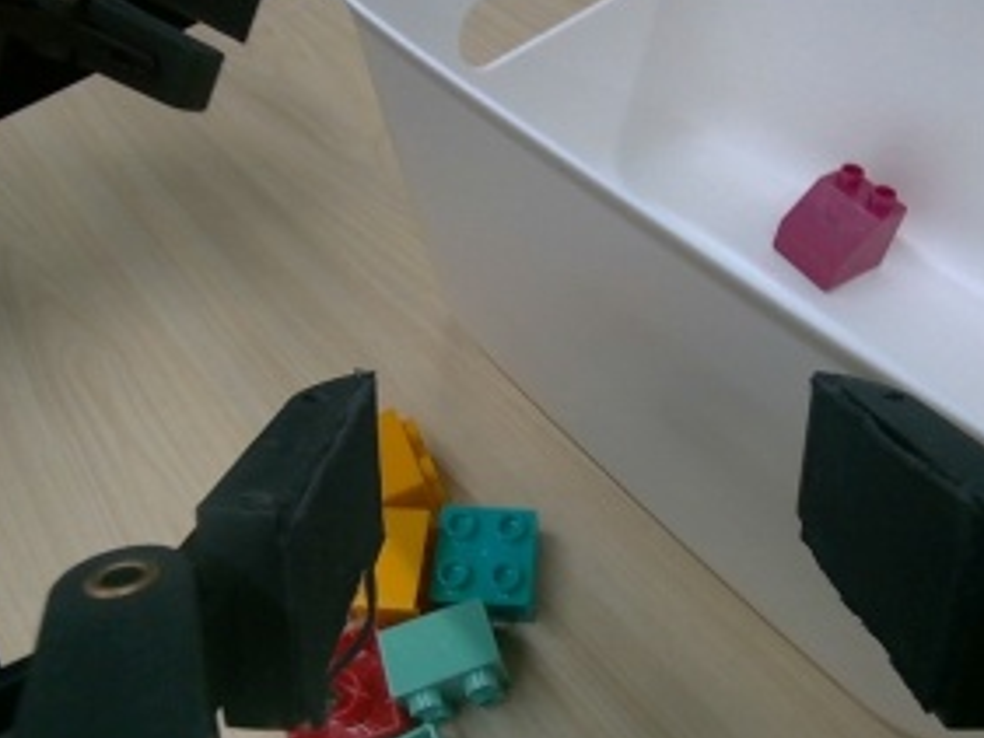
- what move in the camera's directions, left/right, up/down and forward/back, gets the small magenta plastic building brick at <842, 225> to where the teal brick at <442, 662> is? Answer in m.
= left 0.142, down 0.135, back 0.080
- Is the teal brick at <442, 662> less wide than 0.02 m?
= No
- Is the small magenta plastic building brick at <842, 225> too wide for a parallel gripper with a 0.02 m stroke?
= Yes
